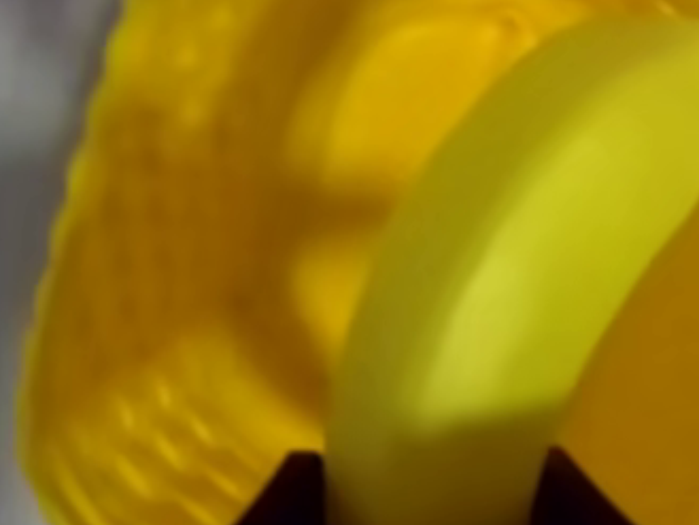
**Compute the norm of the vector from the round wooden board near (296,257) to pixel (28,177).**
I can't answer that: there isn't a round wooden board in the photo.

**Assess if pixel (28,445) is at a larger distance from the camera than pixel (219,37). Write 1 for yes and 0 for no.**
0

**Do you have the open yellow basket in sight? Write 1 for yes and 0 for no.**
1

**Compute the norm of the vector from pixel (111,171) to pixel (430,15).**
12.9 cm

